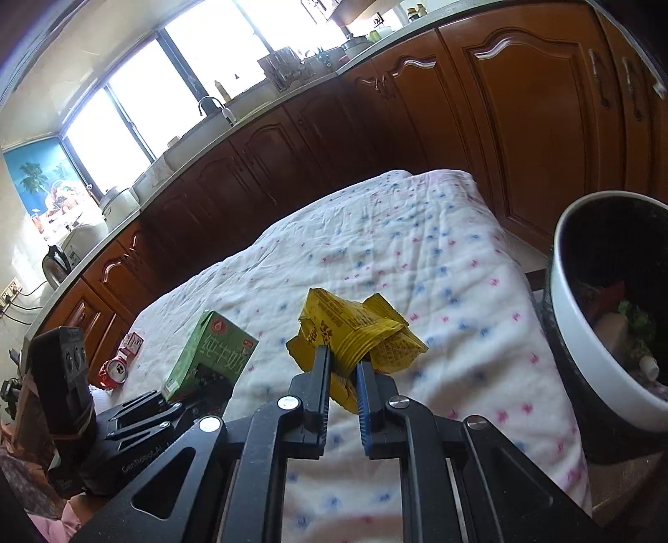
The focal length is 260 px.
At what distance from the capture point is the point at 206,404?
145 mm

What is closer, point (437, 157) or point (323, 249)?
point (323, 249)

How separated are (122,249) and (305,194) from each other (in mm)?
1138

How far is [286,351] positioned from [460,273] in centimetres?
16.7

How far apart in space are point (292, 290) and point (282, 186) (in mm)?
1336

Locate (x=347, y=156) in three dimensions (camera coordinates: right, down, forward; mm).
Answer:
(44, -783, 1423)

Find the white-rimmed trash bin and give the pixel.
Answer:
(564, 317)

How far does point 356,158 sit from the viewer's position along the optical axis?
1441 millimetres

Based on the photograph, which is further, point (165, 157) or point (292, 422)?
point (165, 157)

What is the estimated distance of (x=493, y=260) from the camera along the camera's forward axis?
18.2 cm

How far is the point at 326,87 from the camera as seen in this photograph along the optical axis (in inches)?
45.64

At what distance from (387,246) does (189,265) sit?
66.60 inches

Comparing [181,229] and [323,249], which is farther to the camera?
[181,229]

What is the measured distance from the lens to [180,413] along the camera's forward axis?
0.129 m

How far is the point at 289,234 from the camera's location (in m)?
0.388

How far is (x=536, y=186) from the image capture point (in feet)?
1.656

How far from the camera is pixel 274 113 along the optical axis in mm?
1191

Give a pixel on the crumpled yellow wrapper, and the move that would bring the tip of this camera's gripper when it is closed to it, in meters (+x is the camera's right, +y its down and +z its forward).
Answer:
(356, 334), offset (0.007, -0.014, -0.014)

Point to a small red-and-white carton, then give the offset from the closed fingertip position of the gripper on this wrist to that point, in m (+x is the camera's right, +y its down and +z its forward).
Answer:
[132, 344], offset (-0.480, 0.100, 0.311)

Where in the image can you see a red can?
(112, 373)

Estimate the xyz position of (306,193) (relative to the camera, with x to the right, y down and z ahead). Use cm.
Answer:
(-20.4, -56.4, 150.6)
